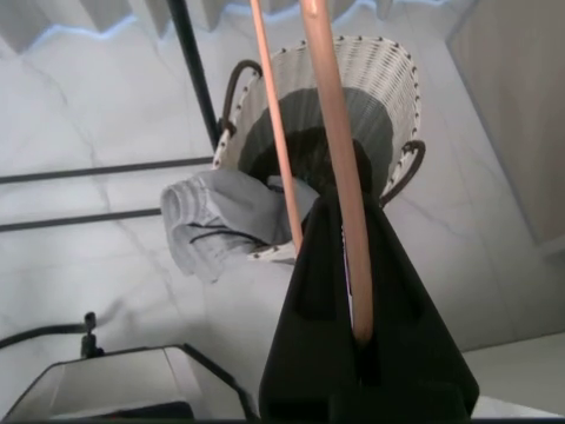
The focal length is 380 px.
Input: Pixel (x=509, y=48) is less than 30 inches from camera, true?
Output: No
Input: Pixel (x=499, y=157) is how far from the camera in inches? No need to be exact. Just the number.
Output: 45
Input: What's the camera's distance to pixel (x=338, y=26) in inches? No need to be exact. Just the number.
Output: 52
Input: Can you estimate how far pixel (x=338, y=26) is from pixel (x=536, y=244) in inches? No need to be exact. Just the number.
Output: 38
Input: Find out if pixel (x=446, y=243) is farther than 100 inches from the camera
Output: No
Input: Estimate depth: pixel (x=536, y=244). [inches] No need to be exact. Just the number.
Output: 42
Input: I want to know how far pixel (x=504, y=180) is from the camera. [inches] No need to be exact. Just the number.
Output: 45
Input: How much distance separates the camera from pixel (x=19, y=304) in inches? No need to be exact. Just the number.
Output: 40
